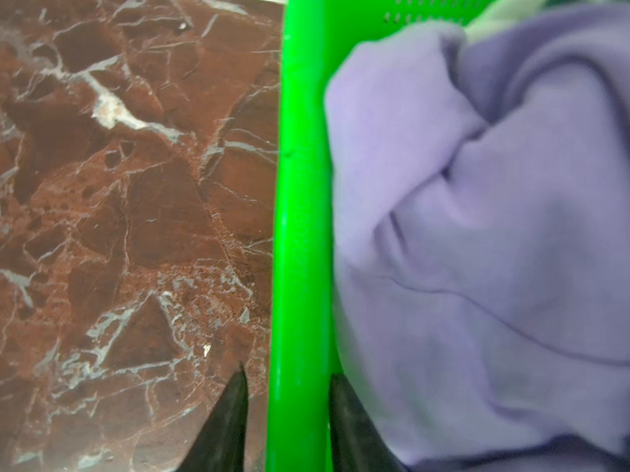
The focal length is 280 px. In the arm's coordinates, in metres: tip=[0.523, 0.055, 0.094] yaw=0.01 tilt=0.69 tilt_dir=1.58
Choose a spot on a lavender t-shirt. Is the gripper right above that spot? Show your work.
Lavender t-shirt: at (501, 233)
Where the gripper would land: (283, 384)
Gap right in the picture ≈ 0.061 m
Gap up in the picture ≈ 0.043 m
Picture right, in the arm's axes = (cos(yaw), sin(yaw)) = (cos(0.01), sin(0.01)) = (1.000, 0.010)
Picture up, in the arm's axes = (-sin(yaw), cos(yaw)) = (-0.010, 1.000)
Move = gap right · picture right + gap up · picture up = 0.061 · (1.000, 0.010) + 0.043 · (-0.010, 1.000) = (0.061, 0.044) m
Target = tip + move = (0.523, 0.055) + (0.061, 0.044) = (0.584, 0.099) m
Distance to move = √(0.061² + 0.044²) = 0.075 m
Lined up (within 0.02 m)? 0.075 ≥ 0.02, so no
